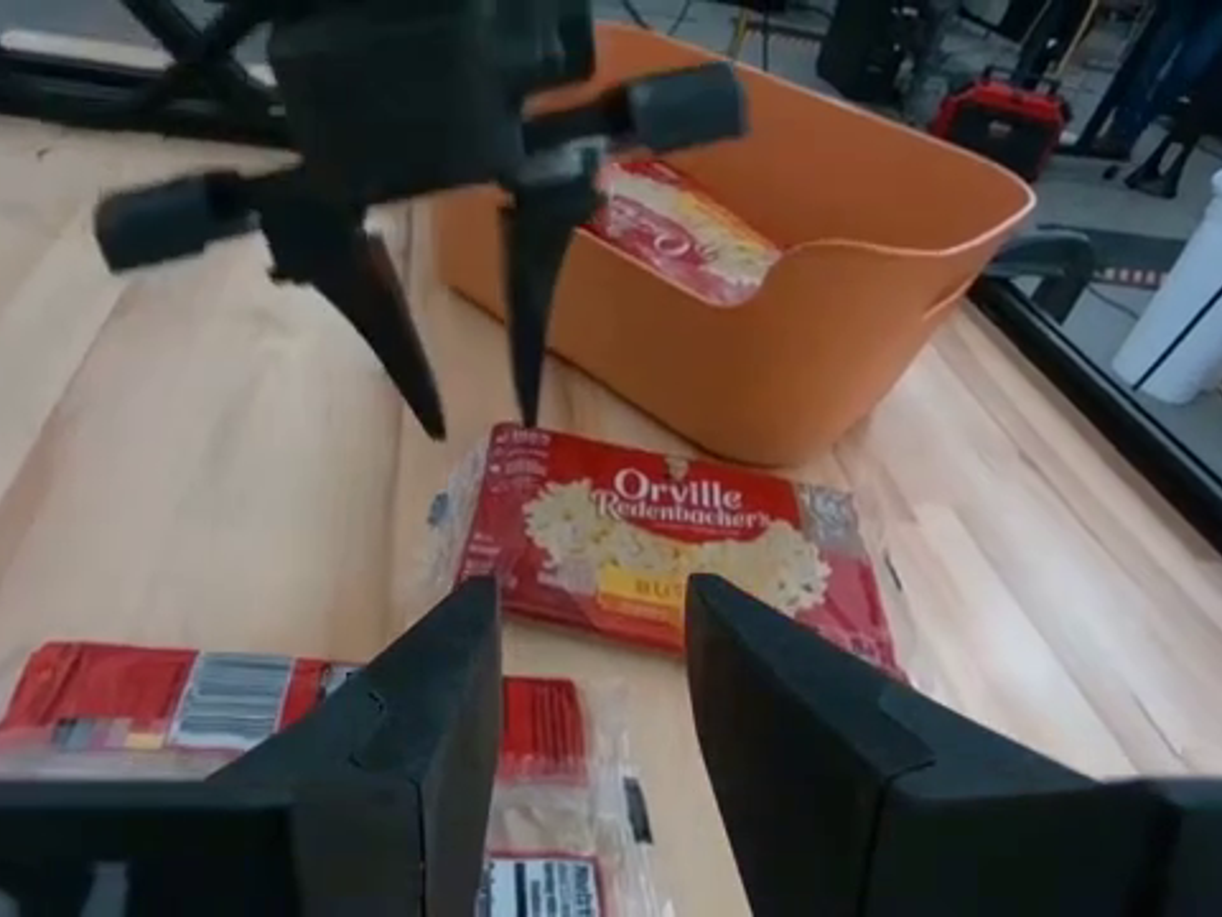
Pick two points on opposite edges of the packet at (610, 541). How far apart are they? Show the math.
Physical size ≈ 17.2 cm
Opposite edges: (433, 507), (878, 593)
Size in the image = sqrt((878 - 433)^2 + (593 - 507)^2) = 453 px
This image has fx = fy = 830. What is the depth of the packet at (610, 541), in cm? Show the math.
Depth = focal length * physical size / size in the image = 830 * 17.2 / 453 = 31.5 cm
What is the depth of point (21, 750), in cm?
20.8
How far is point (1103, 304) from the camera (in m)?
2.655
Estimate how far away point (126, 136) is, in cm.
53.6
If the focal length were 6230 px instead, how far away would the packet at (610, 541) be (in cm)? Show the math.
Depth = focal length * physical size / size in the image = 6230 * 17.2 / 453 = 236.5 cm
